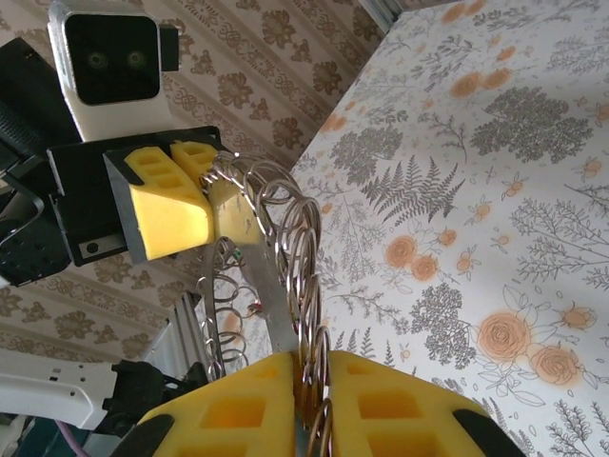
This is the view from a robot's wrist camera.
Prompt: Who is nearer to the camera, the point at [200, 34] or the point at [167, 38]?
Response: point at [167, 38]

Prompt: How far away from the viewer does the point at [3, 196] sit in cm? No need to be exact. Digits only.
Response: 29

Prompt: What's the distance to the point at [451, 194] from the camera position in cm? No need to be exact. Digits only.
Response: 41

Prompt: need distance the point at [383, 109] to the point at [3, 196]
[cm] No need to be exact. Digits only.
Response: 50

